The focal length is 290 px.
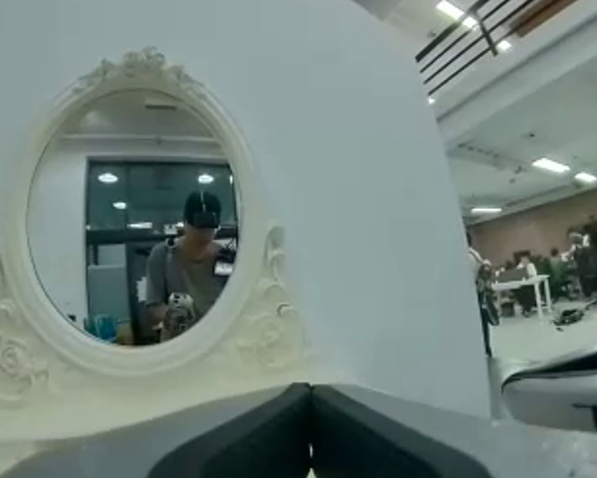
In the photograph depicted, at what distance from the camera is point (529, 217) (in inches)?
203.15

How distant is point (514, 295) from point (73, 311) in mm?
6646

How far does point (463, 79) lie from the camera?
283.6 cm

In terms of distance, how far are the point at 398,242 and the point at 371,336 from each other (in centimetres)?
28.4

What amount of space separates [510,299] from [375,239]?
6005 mm

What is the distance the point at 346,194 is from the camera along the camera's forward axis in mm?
780

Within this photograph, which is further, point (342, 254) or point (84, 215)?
point (342, 254)

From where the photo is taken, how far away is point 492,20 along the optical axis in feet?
8.755

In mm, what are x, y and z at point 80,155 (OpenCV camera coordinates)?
(-469, -182, 545)

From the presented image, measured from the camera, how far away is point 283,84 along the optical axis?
2.533ft

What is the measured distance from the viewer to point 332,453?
0.086 meters

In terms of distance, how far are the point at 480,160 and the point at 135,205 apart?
473.3cm

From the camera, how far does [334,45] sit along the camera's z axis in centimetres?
90.8

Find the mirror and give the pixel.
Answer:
(137, 227)

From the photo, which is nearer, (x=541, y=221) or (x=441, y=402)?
(x=441, y=402)

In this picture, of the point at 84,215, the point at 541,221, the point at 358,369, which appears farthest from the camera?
the point at 541,221

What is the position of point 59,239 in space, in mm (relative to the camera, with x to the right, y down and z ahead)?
(-478, -2, 501)

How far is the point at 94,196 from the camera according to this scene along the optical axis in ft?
1.800
